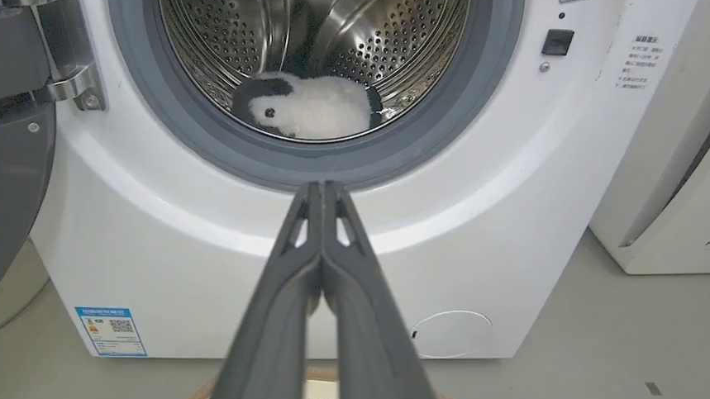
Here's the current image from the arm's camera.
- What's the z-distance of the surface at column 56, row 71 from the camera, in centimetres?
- 32.0 centimetres.
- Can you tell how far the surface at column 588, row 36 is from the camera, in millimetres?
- 348 millimetres.
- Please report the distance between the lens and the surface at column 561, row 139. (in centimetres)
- 39.1 centimetres.
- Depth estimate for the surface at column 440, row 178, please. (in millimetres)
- 434 millimetres.
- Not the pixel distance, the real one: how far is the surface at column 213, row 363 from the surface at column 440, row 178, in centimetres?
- 42.9 centimetres.
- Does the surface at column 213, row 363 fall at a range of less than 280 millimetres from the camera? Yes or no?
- No.
